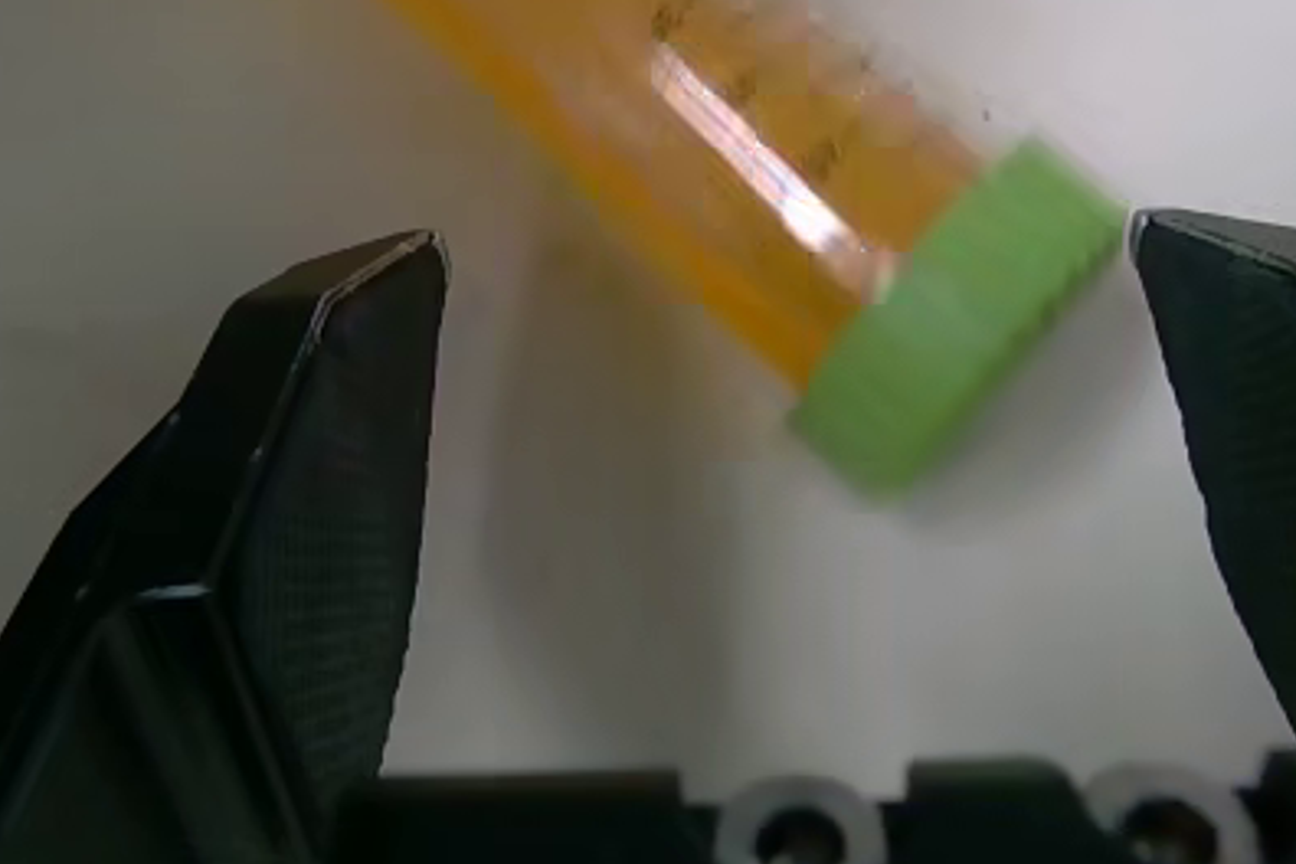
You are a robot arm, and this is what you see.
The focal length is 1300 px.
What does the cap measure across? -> 1.2cm
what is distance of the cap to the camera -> 10.3cm
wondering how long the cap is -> 3.1cm
